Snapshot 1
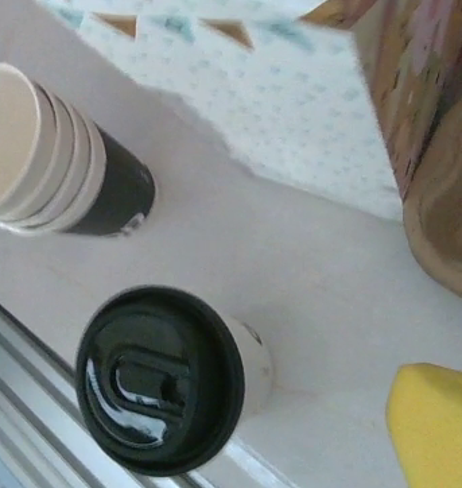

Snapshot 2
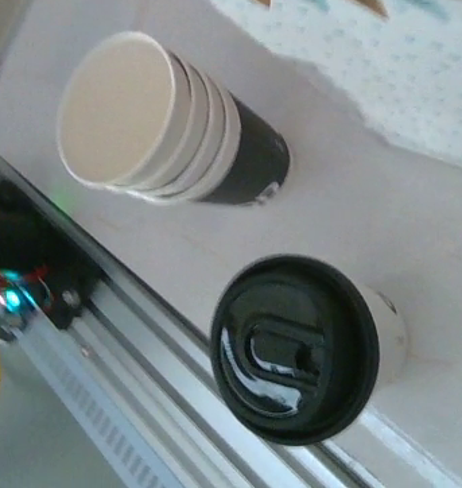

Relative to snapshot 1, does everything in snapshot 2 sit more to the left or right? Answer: right
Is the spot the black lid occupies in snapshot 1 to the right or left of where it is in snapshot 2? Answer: left
